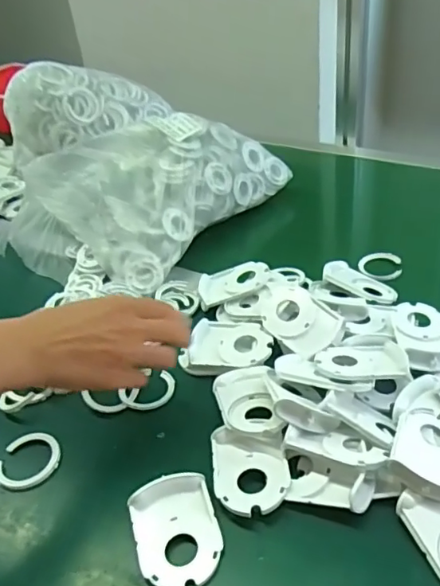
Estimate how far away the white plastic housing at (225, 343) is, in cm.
53.3
